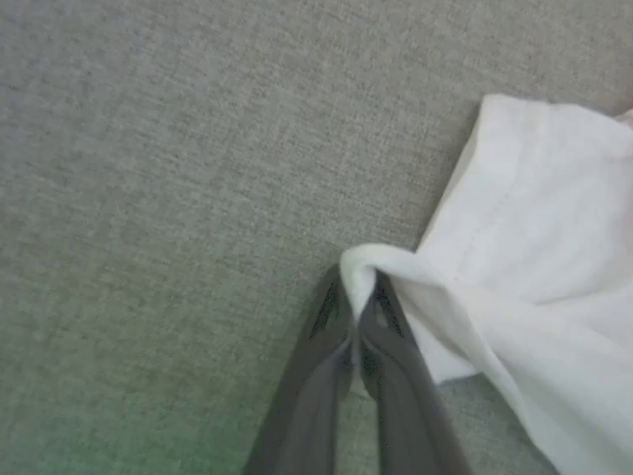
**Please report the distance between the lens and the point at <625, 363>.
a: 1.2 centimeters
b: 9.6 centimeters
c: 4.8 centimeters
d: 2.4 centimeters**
b

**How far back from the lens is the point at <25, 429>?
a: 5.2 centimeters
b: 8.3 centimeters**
b

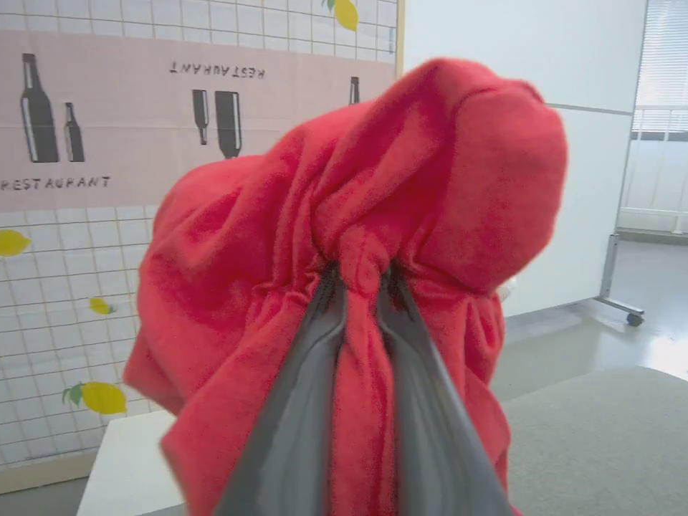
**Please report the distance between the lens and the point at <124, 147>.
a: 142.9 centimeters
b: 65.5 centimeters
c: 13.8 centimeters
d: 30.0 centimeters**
b

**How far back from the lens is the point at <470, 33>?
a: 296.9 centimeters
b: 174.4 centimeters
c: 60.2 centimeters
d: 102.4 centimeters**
d

